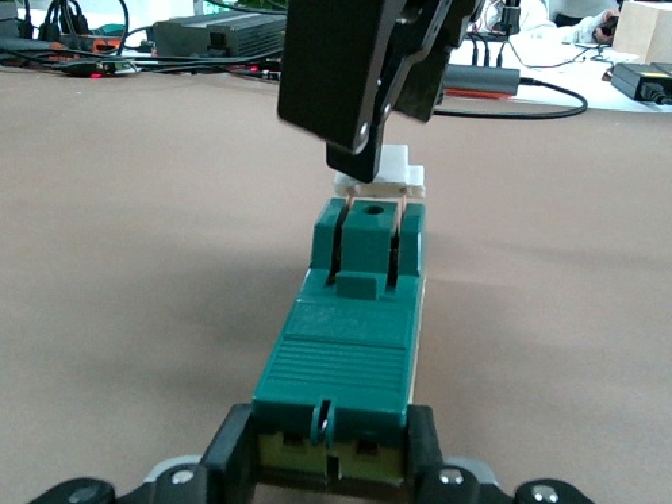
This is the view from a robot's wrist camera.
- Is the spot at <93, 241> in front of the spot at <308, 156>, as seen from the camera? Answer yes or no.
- yes
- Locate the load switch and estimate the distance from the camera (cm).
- <342, 337>, 16.3 cm
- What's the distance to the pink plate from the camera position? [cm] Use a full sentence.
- I'd need a view that shows the pink plate, and this one doesn't.
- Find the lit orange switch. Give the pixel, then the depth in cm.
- I don't see any lit orange switch in this image.
